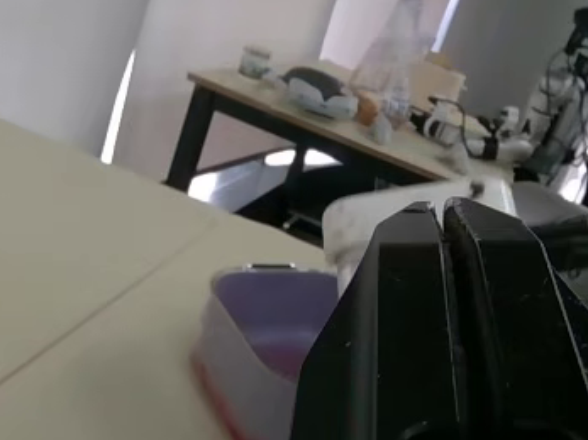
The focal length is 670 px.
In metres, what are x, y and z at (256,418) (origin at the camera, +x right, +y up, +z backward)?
(-0.022, -0.126, -0.439)

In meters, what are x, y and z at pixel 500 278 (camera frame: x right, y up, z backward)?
(0.022, -0.006, -0.068)

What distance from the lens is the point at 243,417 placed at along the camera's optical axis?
1.463 ft

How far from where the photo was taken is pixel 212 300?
1.587 feet

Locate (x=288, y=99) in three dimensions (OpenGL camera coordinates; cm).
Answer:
(-0.9, 28.6, -157.1)

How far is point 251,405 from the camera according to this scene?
441 mm

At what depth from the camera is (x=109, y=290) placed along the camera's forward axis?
58.9 centimetres

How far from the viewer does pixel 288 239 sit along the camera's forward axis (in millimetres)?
822

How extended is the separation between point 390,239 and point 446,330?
16 mm

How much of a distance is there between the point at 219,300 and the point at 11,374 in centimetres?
14.1

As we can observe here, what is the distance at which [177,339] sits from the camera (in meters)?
0.551

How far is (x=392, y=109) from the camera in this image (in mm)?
1625

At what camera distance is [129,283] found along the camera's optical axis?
1.990ft

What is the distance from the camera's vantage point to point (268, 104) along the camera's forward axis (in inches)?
58.66
